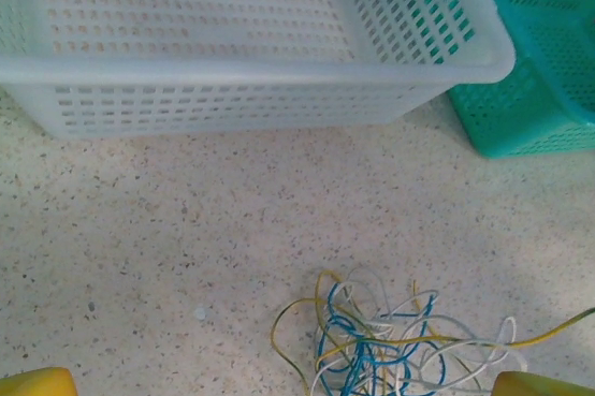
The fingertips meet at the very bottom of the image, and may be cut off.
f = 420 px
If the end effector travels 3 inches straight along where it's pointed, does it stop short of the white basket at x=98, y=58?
Yes.
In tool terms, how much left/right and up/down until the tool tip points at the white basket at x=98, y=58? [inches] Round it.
Left by 3 inches, up by 2 inches.
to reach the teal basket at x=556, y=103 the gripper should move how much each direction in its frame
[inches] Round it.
Right by 7 inches, up by 1 inch, forward by 9 inches.
